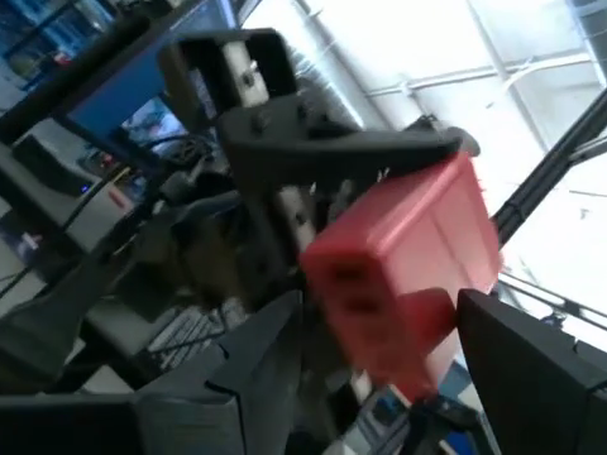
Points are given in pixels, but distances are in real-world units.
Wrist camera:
As the crow flies, the spot at (424, 80) to the spot at (452, 30) is 22.8 in.
The distance separating the spot at (338, 276) and the spot at (420, 199) is roughly 1.2 in.
From the viewpoint of this photo, the spot at (554, 430) is 2.4 in away.
From the look of it, the spot at (440, 87) is 129.8 in from the camera.
In this image, the depth of the spot at (338, 276) is roughly 4.1 in.
In the depth comparison of the spot at (237, 220) and the spot at (424, 80), the closer one is the spot at (237, 220).
The spot at (452, 30) is at a depth of 111.4 in.
